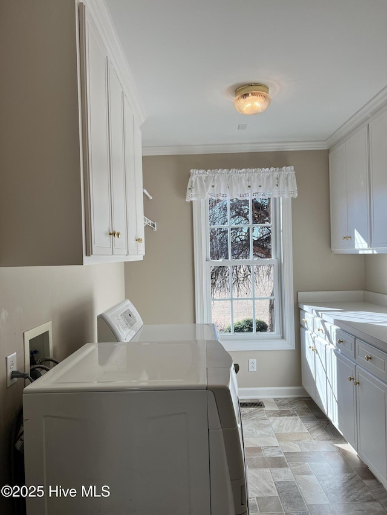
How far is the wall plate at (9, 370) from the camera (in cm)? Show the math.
Endpoints: (11, 353), (12, 385)
Real size: about 10.8 cm
Apparent size = sqrt((12 - 11)^2 + (385 - 353)^2) = 32 px
Focal length: about 350 px
Depth = focal length * real size / apparent size = 350 * 10.8 / 32 = 118.1 cm
